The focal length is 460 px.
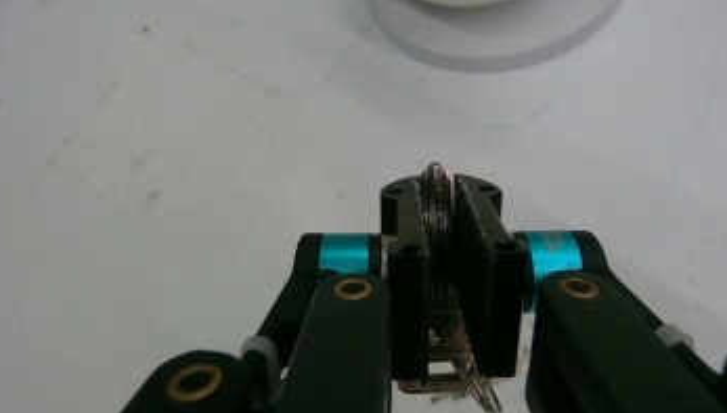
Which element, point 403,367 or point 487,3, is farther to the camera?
point 487,3

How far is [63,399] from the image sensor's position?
27.2cm

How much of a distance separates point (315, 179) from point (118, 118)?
0.541 feet

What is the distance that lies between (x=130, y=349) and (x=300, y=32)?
22.7 cm

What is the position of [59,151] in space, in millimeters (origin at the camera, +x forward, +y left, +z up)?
(339, 218, 39)

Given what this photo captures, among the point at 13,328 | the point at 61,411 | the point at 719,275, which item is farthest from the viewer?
the point at 13,328

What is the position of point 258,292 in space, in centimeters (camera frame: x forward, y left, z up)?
(26.1, 5.8, -4.8)

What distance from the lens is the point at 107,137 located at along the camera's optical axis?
331mm

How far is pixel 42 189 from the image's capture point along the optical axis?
0.331 meters

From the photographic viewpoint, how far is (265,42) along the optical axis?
0.322m

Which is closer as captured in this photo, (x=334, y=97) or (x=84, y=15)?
(x=334, y=97)

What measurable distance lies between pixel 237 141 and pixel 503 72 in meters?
0.172

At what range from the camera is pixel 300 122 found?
0.957 ft

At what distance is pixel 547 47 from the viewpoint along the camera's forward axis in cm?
25.3

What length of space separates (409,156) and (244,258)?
0.372ft

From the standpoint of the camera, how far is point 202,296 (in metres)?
0.270

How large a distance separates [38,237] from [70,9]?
202 millimetres

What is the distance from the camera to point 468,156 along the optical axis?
0.835 ft

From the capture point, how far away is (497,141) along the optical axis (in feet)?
0.830

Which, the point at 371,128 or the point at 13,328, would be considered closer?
the point at 371,128

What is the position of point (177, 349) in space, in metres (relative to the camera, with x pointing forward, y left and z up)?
(0.263, 0.104, -0.080)

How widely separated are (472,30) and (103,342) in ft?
0.937

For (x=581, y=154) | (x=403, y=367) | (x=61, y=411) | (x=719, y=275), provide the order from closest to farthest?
(x=403, y=367), (x=719, y=275), (x=581, y=154), (x=61, y=411)
